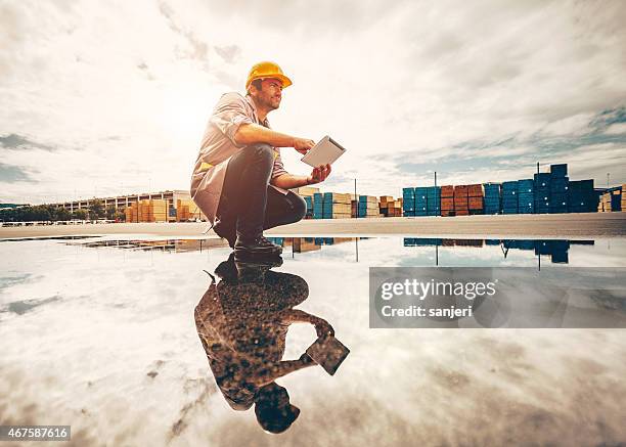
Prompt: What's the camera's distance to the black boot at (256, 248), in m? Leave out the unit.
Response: 2.25

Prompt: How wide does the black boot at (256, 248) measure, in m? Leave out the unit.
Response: 0.11

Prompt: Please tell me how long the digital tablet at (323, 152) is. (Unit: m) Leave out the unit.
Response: 0.22

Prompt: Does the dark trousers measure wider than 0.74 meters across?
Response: No.

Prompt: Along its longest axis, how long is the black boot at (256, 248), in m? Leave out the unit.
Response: 0.29

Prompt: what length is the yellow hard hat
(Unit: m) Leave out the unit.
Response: 0.25

